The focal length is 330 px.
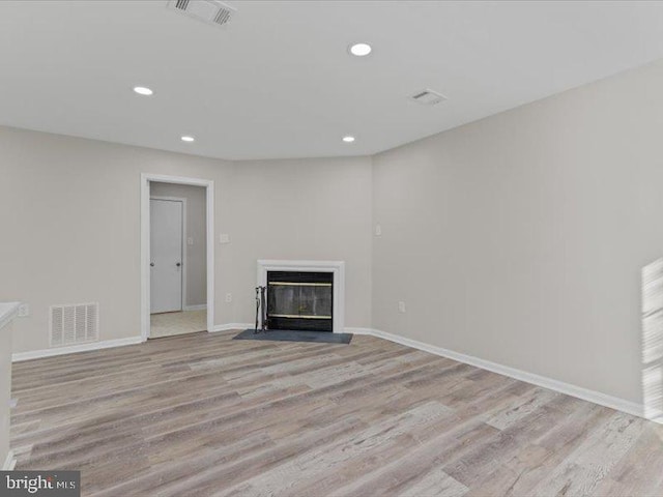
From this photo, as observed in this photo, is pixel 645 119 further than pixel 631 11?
Yes

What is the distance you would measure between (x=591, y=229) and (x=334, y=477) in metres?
2.64

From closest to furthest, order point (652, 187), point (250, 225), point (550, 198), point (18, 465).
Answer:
point (18, 465) < point (652, 187) < point (550, 198) < point (250, 225)

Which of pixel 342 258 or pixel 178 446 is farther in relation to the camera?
pixel 342 258

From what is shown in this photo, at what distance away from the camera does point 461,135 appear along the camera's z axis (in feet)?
11.9

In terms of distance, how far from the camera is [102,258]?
13.4 ft

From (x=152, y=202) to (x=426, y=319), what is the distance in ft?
17.0

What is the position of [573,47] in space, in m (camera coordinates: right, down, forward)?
(1.60, -1.34, 2.21)

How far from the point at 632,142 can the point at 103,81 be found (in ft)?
13.4

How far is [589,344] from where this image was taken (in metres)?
2.68

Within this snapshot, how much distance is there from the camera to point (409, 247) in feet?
13.8

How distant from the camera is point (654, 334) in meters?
2.39

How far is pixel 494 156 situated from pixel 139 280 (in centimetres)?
443

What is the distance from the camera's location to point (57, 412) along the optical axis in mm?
2445

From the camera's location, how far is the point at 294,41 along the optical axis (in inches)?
85.0

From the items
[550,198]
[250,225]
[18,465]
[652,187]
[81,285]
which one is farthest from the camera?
[250,225]

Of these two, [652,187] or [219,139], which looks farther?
[219,139]

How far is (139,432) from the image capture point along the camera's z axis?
2186mm

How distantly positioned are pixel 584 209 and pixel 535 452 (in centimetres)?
190

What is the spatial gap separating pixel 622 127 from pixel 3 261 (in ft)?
19.2

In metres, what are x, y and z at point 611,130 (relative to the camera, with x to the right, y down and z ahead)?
(2.17, -0.91, 2.58)

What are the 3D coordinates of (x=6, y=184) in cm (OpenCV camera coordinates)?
(-347, -68, 357)

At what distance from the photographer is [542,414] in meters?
2.43
